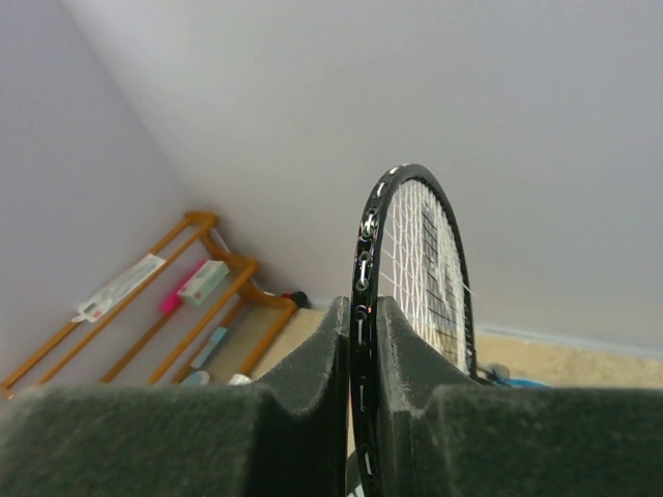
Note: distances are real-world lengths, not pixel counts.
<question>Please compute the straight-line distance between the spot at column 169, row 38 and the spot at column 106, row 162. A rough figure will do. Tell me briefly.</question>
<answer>Estimated: 0.30 m.</answer>
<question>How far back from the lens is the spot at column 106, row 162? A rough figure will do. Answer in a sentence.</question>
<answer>The camera is 0.93 m from the spot at column 106, row 162.</answer>
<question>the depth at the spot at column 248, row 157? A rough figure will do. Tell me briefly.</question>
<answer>0.87 m.</answer>
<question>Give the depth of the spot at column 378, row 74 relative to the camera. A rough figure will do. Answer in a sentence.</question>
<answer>That's 0.61 m.</answer>
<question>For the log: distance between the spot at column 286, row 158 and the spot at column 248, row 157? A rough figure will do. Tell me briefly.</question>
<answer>Close to 0.10 m.</answer>
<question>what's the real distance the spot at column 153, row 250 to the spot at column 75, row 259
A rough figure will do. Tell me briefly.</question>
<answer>Looks like 0.15 m.</answer>
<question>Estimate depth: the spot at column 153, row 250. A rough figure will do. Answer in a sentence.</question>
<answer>I'd say 1.01 m.</answer>
